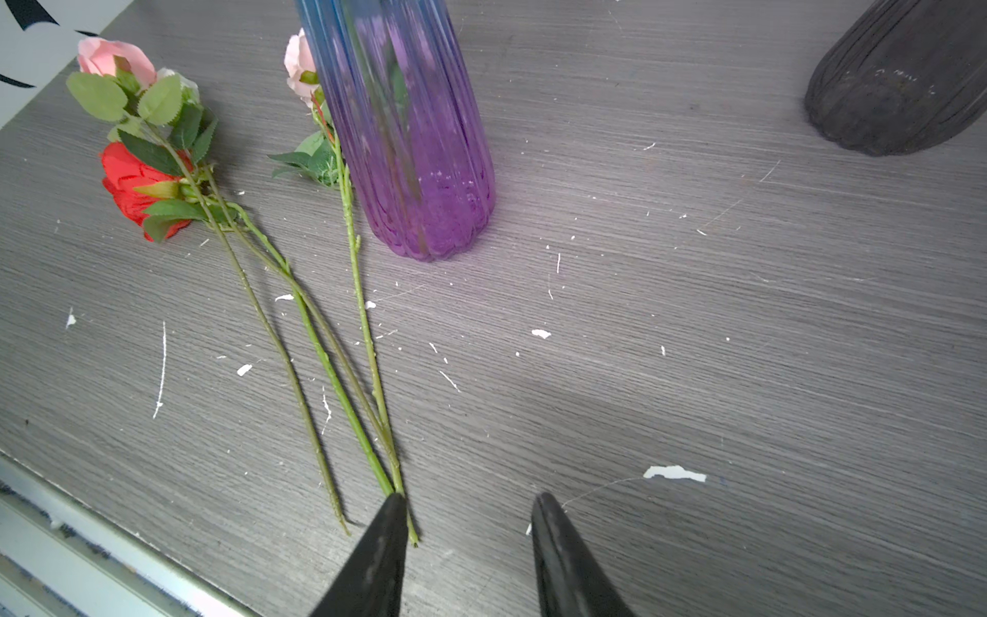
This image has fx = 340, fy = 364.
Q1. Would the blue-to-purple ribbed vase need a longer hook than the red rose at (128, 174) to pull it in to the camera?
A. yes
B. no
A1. B. no

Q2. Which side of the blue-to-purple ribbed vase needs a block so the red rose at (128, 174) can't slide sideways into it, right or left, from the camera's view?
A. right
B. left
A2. B. left

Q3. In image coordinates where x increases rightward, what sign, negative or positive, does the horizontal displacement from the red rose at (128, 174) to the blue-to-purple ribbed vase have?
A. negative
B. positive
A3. B. positive

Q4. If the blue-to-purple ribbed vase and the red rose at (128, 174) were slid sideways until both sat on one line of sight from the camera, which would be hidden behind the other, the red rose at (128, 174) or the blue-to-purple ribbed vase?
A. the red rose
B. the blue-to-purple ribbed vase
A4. A. the red rose

